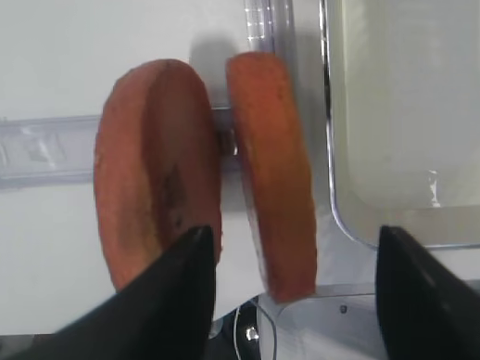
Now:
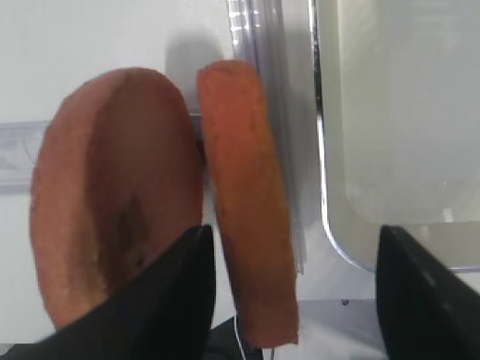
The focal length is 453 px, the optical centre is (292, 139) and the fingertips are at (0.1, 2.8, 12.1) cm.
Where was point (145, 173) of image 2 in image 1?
[181, 148]
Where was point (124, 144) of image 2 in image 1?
[167, 119]
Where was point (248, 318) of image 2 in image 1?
[273, 275]
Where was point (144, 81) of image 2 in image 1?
[179, 70]
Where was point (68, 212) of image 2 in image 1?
[127, 168]
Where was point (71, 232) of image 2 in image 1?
[130, 185]
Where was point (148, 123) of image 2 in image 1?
[183, 106]
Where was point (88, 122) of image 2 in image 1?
[142, 96]
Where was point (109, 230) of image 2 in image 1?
[159, 187]
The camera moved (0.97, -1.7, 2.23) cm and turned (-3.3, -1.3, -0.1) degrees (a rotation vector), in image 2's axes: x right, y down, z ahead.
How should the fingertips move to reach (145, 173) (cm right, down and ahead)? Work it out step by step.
Match in image 1: (181, 148)
Lens distortion: small
With the camera's turn undone = (181, 148) rotated by (3.3, 1.3, 0.1) degrees = (192, 122)
Parallax in y = 122 - 173 = -51 px
Pixels from centre = 122 - 139 = -17 px
Depth = (focal length · move down - pixels from centre · move ahead) / parallax = (453 · (-1.7) - (-17) · 2.23) / (-51) = (-770.1 - (-37.91)) / (-51) = -732.19 / (-51) = 14.4 cm
Right of the camera = (x - centre x) · depth / focal length = (145 - 292) · 14.4 / 453 = -4.7 cm
Down from the camera = (y - centre y) · depth / focal length = (173 - 139) · 14.4 / 453 = 1.1 cm
From the fingertips = (right, down, depth) - fingertips = (-4.7, 1.1, 14.4) - (0.1, 2.8, 12.1) = (-4.8, -1.7, 2.3) cm
Between the fingers? no
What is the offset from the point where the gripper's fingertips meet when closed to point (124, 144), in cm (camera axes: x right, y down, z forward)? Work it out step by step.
Match in image 1: (167, 119)
Lens distortion: small
With the camera's turn undone = (167, 119) rotated by (3.3, 1.3, 0.1) degrees = (178, 93)
Parallax in x = 178 - 124 = 54 px
Pixels from centre = 178 - 292 = -114 px
Depth = (focal length · move right - pixels from centre · move ahead) / parallax = (453 · 0.97 - (-114) · 2.23) / 54 = (439.41 - (-254.22)) / 54 = 693.63 / 54 = 12.8 cm
Right of the camera = (x - centre x) · depth / focal length = (124 - 292) · 12.8 / 453 = -4.7 cm
Down from the camera = (y - centre y) · depth / focal length = (144 - 139) · 12.8 / 453 = 0.1 cm
From the fingertips = (right, down, depth) - fingertips = (-4.7, 0.1, 12.8) - (0.1, 2.8, 12.1) = (-4.8, -2.7, 0.7) cm
Between the fingers? no
